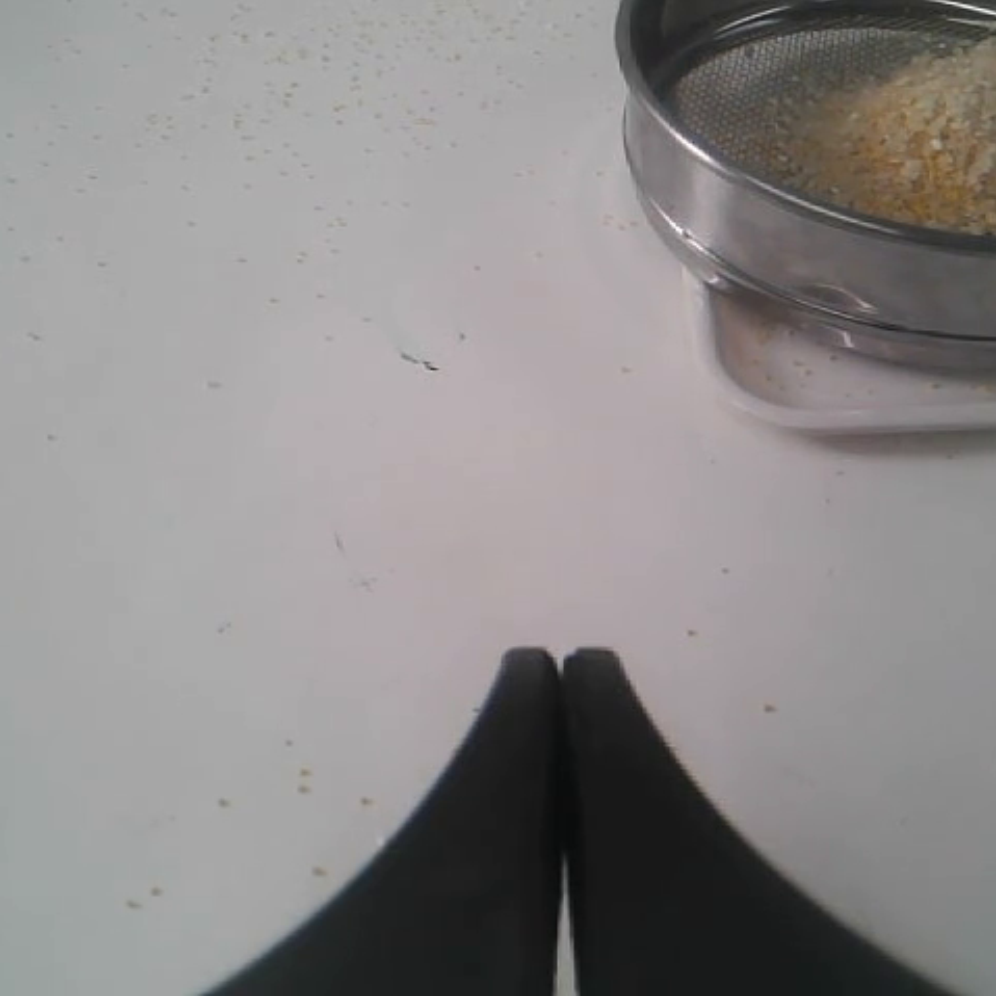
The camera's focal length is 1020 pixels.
Q1. How far away is the white tray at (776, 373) from the hand's fingertips?
A1. About 20.7 centimetres straight-line.

Q2. Which direction and how far sideways to align the fingertips with the sieve?
A2. Estimate: 6.4 centimetres to the right.

Q3. how far forward must the claw go to be level with the sieve
A3. Still 30.8 centimetres.

